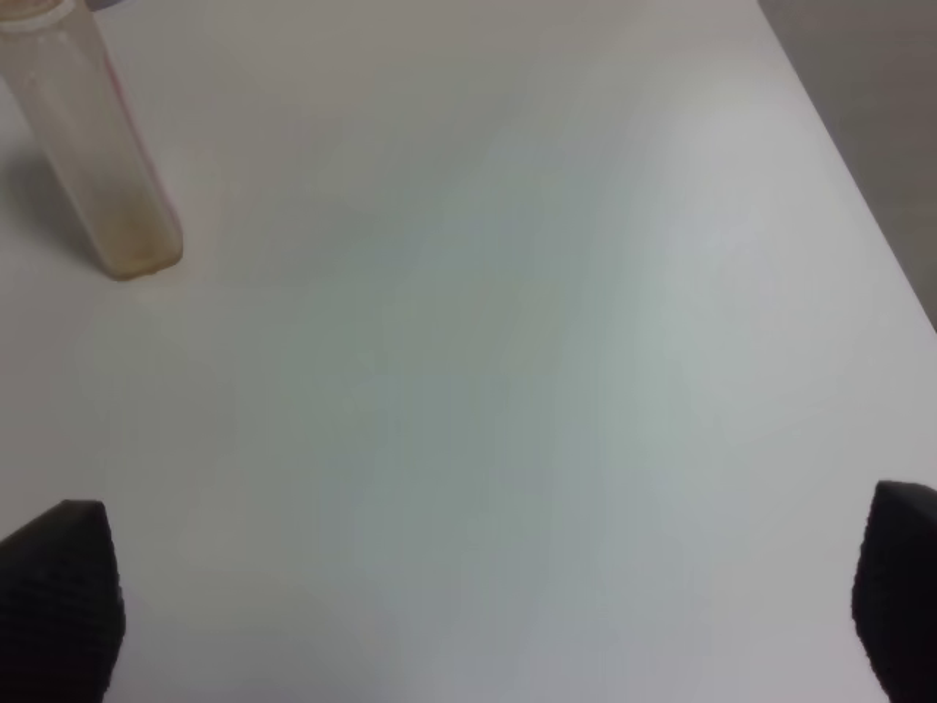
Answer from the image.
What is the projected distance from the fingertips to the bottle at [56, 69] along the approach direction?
28.3 centimetres
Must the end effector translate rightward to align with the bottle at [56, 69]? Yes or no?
no
